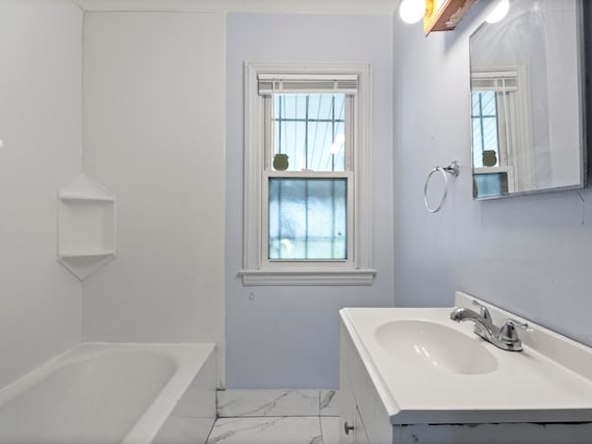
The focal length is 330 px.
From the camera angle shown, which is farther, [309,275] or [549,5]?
[309,275]

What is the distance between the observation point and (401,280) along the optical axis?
5.92 ft

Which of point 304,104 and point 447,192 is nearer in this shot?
point 447,192

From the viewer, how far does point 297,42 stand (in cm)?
190

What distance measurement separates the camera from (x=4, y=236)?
1.40m

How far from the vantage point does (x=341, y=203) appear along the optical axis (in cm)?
197

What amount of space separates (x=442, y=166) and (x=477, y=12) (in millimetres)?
536

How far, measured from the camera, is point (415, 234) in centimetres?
160

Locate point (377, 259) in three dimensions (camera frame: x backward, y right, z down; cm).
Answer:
(-192, 48, 22)

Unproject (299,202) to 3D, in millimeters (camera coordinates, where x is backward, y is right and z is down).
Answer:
(-1963, 21, -119)

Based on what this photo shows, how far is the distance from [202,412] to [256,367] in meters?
0.38

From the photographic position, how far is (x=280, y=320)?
1896 millimetres

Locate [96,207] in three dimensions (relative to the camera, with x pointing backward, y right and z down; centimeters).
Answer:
(-189, -113, -8)

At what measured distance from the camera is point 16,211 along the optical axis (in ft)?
4.78

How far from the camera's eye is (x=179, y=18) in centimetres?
190

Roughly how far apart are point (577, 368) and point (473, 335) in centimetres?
27

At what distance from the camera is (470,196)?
114 centimetres

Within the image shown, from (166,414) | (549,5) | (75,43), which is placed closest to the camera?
(549,5)

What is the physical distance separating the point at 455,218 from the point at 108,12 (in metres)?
2.15

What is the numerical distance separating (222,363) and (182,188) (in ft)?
3.38

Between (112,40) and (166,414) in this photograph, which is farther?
(112,40)

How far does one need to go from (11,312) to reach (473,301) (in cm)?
185

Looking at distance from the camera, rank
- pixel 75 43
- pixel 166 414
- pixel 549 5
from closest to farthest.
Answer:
1. pixel 549 5
2. pixel 166 414
3. pixel 75 43
